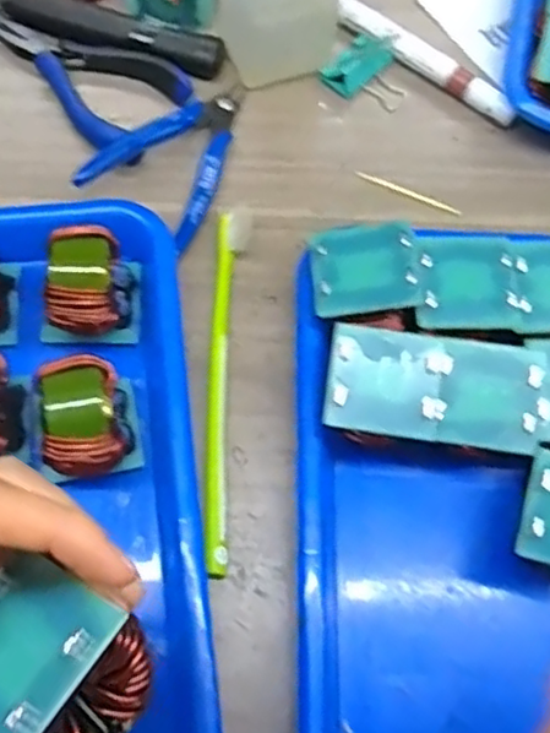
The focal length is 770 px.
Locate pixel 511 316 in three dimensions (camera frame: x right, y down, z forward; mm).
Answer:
(107, -22, 359)

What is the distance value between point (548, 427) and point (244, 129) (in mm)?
235

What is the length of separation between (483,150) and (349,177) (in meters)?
0.087

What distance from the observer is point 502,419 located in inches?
13.24

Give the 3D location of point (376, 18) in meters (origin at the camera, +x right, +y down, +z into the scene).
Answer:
(0.060, -0.207, 0.470)

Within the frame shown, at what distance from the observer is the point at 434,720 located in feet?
1.064

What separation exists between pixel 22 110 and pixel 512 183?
288 millimetres

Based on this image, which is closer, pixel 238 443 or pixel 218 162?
pixel 238 443

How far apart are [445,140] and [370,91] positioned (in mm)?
53

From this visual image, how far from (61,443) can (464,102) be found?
308mm

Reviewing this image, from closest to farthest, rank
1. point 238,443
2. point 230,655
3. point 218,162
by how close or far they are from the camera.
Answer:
point 230,655
point 238,443
point 218,162

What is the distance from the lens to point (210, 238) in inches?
16.15

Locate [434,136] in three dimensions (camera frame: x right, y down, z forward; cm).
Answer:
(9.3, -13.5, 46.5)

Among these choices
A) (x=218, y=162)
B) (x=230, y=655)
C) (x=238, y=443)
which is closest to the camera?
(x=230, y=655)

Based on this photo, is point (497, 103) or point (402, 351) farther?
point (497, 103)

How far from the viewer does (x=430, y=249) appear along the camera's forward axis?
1.176 ft

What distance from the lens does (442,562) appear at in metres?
0.355

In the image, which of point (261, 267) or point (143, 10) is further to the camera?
point (143, 10)

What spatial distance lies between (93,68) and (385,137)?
0.176 m

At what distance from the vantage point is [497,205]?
1.497ft

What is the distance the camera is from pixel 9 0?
1.491 ft

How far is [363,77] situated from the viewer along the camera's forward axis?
1.490ft

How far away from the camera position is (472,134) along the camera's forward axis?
0.469 meters
